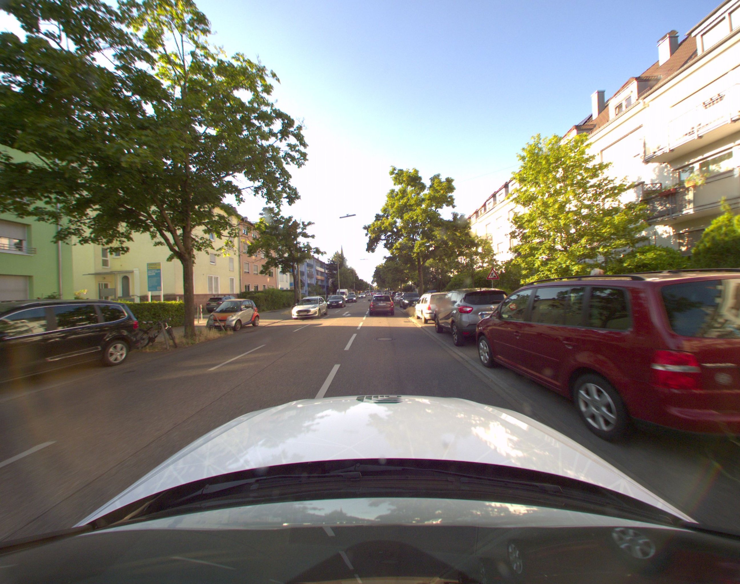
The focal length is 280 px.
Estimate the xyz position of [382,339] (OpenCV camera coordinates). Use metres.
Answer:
(0.24, 1.60, 9.08)

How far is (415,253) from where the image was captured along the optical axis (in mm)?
17391

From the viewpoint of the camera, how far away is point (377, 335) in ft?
32.6

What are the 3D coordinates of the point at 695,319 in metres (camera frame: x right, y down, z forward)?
(2.66, 0.24, 2.30)

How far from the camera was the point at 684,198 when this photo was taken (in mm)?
11622

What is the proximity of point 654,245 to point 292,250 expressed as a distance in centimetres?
2614

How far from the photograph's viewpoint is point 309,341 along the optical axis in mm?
9119

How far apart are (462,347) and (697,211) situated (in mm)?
12235

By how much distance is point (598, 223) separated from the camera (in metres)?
11.9

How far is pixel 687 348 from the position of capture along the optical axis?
223 cm

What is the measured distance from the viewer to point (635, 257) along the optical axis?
11.7 m

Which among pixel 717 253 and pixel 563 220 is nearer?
pixel 717 253

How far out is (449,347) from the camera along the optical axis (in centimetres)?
760

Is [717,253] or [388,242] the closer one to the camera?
[717,253]

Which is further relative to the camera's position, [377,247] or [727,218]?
[377,247]

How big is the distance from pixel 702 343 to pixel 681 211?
48.0 feet

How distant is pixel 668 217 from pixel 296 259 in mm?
23594

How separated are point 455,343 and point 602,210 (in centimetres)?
1030

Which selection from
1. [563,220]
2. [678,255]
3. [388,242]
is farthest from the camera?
[388,242]

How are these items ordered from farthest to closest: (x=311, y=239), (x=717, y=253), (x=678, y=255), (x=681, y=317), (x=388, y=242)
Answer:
(x=311, y=239), (x=388, y=242), (x=678, y=255), (x=717, y=253), (x=681, y=317)

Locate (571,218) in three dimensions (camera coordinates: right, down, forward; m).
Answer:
(8.24, -2.95, 11.60)

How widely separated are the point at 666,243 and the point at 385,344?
50.5 feet

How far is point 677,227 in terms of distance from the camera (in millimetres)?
13002
